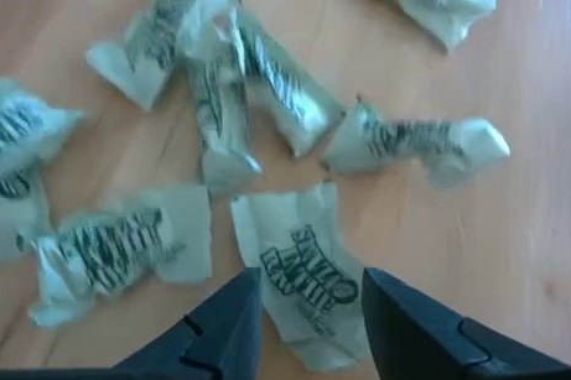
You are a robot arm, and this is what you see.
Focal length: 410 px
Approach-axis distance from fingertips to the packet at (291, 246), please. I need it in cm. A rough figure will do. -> 1 centimeter
